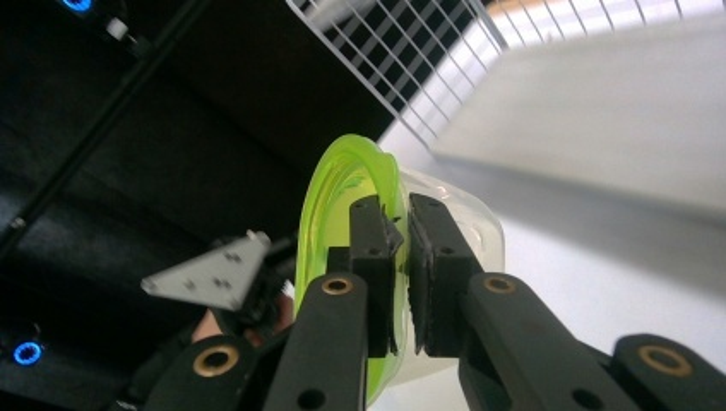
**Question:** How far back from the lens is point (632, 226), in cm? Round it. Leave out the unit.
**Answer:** 23

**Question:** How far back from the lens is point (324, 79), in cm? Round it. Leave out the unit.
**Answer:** 126

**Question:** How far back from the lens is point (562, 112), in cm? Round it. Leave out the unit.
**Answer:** 30

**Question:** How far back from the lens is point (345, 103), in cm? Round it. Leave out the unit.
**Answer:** 130

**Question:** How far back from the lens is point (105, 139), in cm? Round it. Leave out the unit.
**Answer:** 103

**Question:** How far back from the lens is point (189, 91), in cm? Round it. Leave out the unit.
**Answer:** 112

